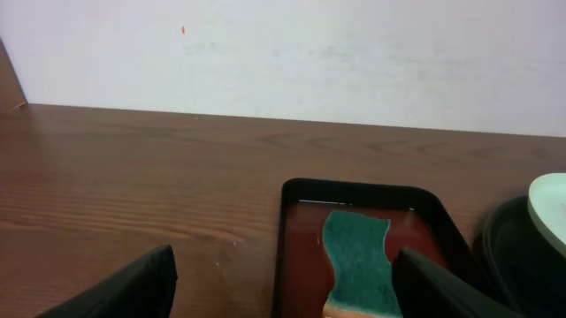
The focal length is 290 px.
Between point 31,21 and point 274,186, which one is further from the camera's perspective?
point 31,21

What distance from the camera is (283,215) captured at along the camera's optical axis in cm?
34.1

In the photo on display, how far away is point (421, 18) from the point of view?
51.8 cm

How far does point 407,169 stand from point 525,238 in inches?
6.93

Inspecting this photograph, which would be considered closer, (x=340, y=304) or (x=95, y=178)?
(x=340, y=304)

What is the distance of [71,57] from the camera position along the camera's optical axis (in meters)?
0.567

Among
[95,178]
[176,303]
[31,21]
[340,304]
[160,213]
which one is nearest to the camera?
[340,304]

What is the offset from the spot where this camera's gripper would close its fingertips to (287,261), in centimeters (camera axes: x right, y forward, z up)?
(0.4, 19.6, -7.0)

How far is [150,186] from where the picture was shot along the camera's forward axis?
39.1cm

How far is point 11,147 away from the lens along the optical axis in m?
0.457

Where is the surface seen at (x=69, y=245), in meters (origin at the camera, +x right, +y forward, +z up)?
(-0.227, 0.299, -0.091)

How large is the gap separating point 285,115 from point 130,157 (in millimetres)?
309

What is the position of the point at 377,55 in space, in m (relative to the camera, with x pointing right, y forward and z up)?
(0.177, 0.552, 0.201)

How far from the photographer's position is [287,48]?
545 mm

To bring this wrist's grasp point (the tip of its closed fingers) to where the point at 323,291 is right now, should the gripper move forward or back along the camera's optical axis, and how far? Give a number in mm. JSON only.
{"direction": "forward", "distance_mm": 169}

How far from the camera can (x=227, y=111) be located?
617 millimetres

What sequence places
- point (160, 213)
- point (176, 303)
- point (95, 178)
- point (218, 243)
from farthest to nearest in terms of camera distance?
point (95, 178) > point (160, 213) > point (218, 243) > point (176, 303)

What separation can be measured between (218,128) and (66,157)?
9.76 inches

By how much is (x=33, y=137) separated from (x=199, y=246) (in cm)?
40.7

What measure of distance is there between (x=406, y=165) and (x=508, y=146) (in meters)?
0.261

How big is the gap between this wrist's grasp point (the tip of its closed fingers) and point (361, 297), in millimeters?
171

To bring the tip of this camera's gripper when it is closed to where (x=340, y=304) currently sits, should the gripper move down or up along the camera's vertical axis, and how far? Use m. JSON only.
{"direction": "down", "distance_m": 0.082}

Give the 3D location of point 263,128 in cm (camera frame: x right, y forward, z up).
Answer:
(-4.4, 57.1, 6.1)

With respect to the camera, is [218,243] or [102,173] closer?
[218,243]

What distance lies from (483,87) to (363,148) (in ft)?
0.992

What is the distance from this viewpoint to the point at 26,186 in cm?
37.5

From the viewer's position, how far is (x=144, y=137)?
51.4cm
